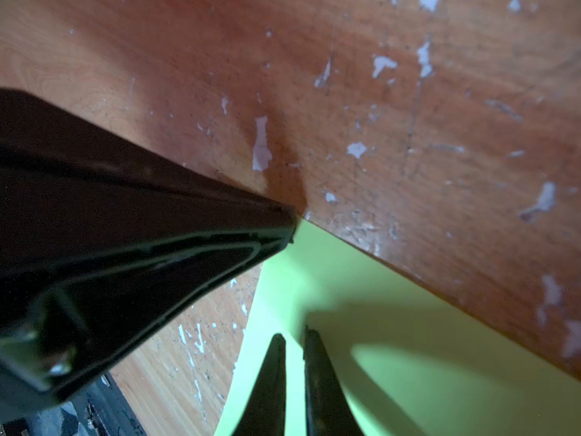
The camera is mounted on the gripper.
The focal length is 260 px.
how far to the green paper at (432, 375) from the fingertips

The green paper at (432, 375) is located 4.4 cm from the end effector's fingertips.

